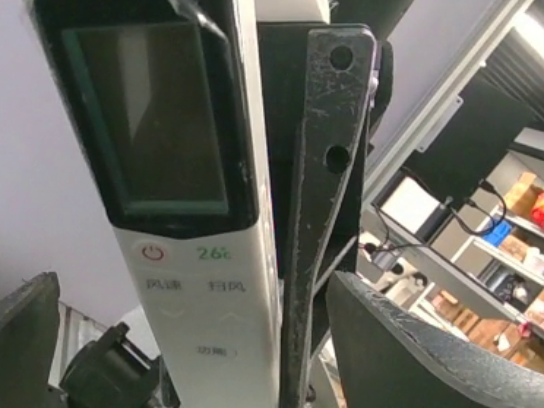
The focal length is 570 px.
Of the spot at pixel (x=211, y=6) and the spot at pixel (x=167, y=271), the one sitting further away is the spot at pixel (x=167, y=271).
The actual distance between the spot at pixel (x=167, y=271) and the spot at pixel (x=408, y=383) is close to 0.049 m.
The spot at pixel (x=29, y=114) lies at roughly 0.714 m from the camera.
